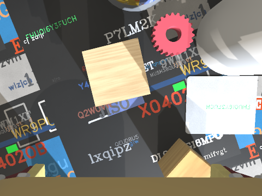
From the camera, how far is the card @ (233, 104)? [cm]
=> 19 centimeters.
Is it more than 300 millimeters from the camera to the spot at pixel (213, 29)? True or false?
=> False.
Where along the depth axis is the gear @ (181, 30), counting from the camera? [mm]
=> 175 millimeters.
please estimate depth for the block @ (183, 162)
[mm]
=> 164 millimeters.
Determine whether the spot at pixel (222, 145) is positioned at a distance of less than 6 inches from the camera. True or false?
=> False.
